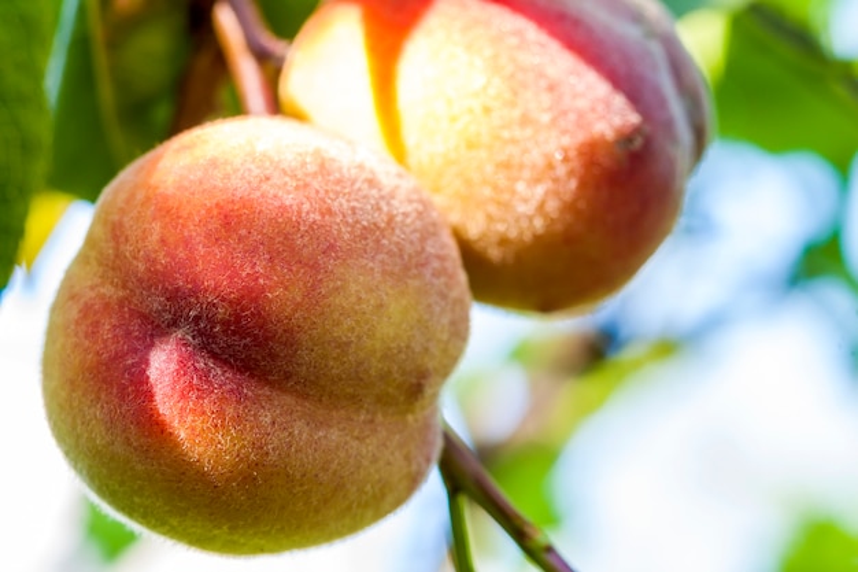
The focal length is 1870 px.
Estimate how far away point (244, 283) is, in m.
0.290
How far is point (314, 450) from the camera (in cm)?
29.2
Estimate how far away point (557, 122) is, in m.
0.320
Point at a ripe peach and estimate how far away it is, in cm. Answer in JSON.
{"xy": [258, 336], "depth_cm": 29.0}
